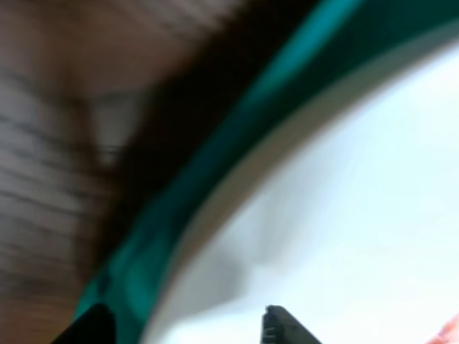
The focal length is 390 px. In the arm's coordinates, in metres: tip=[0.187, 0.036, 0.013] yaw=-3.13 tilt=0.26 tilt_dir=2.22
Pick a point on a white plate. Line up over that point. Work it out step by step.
White plate: at (380, 207)
Where the gripper would land: (175, 268)
Gap right in the image ≈ 0.057 m
Gap up in the image ≈ 0.014 m
Image right, in the arm's axes = (cos(yaw), sin(yaw)) = (cos(-3.13), sin(-3.13)) = (-1.000, -0.012)
Image up, in the arm's axes = (-sin(yaw), cos(yaw)) = (0.012, -1.000)
Move = gap right * image right + gap up * image up = 0.057 * (-1.000, -0.012) + 0.014 * (0.012, -1.000) = (-0.057, -0.015) m
Target = tip + move = (0.187, 0.036) + (-0.057, -0.015) = (0.130, 0.021) m
Distance to move = sqrt((-0.057)^2 + (-0.015)^2) = 0.059 m
Lined up before the move (within 0.02 m)? 0.059 >= 0.02, so no
